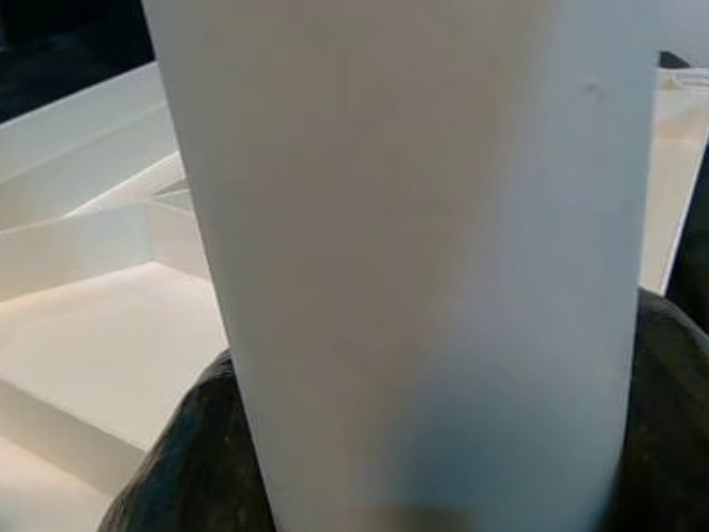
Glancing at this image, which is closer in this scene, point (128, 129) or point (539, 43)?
point (539, 43)

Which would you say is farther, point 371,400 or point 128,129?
point 128,129

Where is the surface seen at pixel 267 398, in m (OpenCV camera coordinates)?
(-0.007, 0.011, 0.060)

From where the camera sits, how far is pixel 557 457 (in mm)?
58

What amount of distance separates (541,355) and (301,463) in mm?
21

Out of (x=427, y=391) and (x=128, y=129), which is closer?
(x=427, y=391)

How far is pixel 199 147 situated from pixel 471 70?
0.071ft

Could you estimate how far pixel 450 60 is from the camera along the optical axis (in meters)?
0.050

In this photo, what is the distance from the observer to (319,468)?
0.060 m

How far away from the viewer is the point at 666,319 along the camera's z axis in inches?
2.71

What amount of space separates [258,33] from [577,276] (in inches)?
1.16

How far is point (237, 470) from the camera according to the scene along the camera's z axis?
0.063 meters

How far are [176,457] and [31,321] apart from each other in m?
0.264

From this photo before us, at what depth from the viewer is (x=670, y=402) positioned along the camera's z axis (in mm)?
61

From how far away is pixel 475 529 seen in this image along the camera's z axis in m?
0.059

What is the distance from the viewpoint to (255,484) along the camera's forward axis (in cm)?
6.4

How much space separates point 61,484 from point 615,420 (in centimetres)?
20.3

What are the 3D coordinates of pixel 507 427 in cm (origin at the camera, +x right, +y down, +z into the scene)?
(1.2, 1.2, 5.6)

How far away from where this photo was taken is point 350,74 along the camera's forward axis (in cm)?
5.0

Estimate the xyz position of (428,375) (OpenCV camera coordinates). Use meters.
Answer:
(0.005, 0.008, 0.055)
